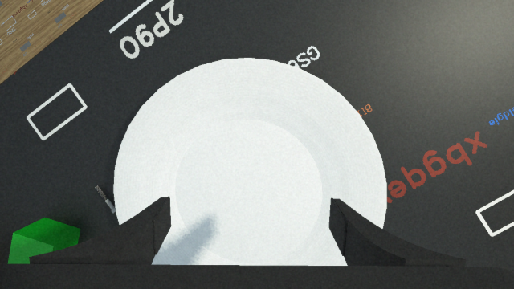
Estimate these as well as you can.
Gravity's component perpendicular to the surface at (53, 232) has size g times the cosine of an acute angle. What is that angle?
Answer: 90 degrees
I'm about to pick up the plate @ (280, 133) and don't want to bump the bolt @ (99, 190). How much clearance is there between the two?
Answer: 15 millimeters
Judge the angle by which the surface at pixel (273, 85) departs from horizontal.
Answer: 17 degrees
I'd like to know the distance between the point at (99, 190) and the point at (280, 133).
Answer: 148 millimeters
